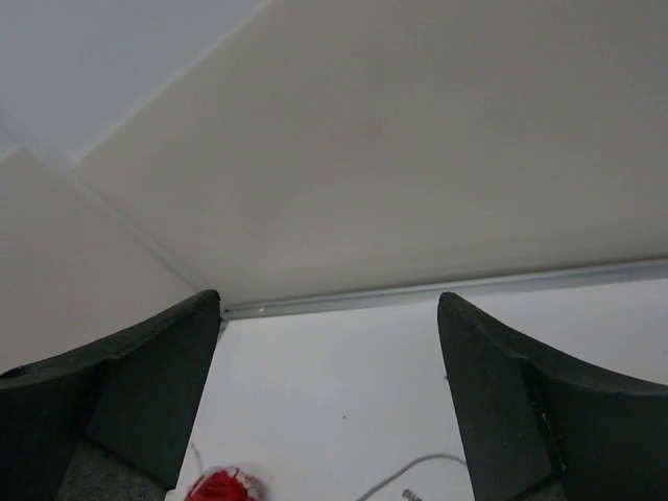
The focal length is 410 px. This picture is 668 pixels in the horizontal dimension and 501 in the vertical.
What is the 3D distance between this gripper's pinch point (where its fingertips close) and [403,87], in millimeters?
408

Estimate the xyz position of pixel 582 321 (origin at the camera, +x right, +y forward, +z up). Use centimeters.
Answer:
(32.9, 55.7, -10.2)

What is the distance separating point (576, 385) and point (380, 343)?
664mm

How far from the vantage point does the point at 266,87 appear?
545 mm

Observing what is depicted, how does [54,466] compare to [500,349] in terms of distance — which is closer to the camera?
[54,466]

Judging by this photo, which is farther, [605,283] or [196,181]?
[196,181]

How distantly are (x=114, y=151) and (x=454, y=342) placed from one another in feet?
2.610

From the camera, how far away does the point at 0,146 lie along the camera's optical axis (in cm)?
77.0

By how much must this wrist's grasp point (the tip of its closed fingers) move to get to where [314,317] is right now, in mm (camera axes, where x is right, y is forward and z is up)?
(-53, 699, -126)

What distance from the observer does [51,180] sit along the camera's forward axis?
2.636ft

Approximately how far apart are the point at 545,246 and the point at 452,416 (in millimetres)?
286

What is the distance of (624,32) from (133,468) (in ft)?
1.632

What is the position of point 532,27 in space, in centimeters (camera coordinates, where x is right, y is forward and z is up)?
(18.8, 40.2, 21.8)

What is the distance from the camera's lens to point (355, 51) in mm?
474

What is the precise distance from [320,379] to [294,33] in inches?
21.37

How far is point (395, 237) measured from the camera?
2.277 ft

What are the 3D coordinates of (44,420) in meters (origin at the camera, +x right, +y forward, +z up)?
(-0.046, 0.063, -0.027)

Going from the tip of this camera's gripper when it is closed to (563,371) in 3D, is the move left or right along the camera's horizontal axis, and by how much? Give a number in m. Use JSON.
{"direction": "right", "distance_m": 0.047}

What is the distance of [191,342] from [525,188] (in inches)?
20.66

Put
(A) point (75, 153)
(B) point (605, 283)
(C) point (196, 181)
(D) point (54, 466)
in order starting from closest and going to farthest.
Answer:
(D) point (54, 466) → (B) point (605, 283) → (C) point (196, 181) → (A) point (75, 153)

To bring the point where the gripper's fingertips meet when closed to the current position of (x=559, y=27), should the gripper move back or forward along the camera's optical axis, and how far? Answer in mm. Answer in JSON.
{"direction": "forward", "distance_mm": 246}

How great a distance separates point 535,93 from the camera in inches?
17.68

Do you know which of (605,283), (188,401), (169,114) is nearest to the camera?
(188,401)

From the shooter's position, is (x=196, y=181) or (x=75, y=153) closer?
(x=196, y=181)

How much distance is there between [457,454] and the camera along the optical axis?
52.0 centimetres

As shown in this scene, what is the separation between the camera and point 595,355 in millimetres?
519

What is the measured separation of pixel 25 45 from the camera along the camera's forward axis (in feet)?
2.138
